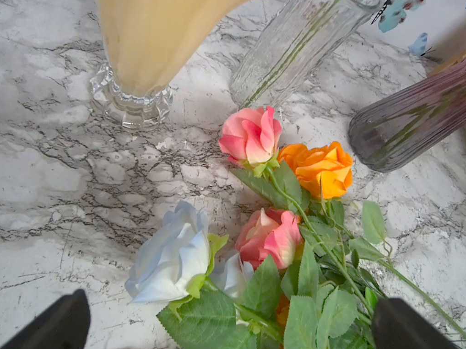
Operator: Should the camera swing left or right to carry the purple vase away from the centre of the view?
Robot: left
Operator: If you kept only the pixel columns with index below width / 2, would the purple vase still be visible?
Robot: no
